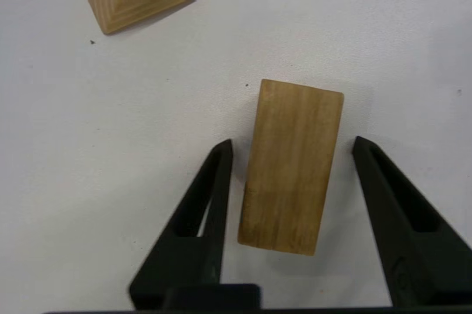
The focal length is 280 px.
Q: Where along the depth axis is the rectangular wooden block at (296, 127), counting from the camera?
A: 10.6 centimeters
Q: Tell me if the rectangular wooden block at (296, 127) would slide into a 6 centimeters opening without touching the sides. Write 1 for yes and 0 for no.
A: 1
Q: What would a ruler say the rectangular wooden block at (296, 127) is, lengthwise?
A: 6.4 centimeters
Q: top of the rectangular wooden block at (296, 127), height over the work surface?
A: 1.6 centimeters
